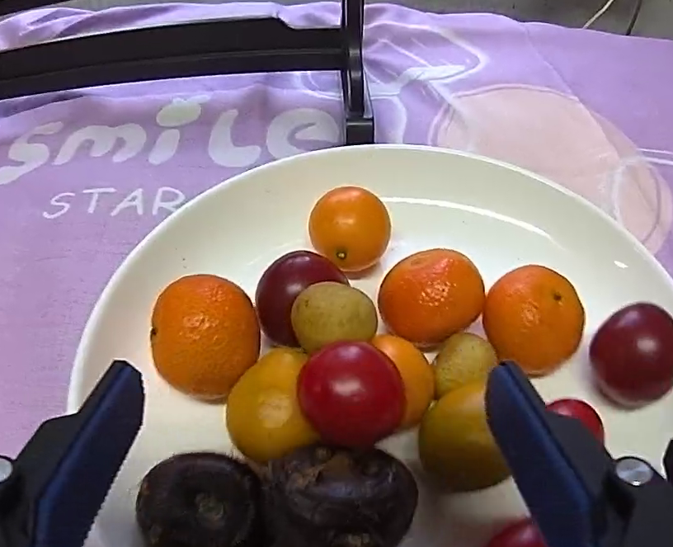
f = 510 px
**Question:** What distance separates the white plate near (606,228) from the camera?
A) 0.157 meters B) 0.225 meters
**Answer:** B) 0.225 meters

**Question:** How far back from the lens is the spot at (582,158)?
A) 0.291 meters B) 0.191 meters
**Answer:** A) 0.291 meters

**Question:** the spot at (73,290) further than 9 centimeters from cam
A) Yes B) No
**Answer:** A) Yes

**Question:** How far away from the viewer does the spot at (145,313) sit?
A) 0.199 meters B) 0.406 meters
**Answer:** A) 0.199 meters

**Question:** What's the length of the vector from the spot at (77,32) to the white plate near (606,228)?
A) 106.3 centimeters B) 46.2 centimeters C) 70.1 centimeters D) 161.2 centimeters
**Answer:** B) 46.2 centimeters

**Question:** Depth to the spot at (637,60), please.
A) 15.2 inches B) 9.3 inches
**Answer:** A) 15.2 inches

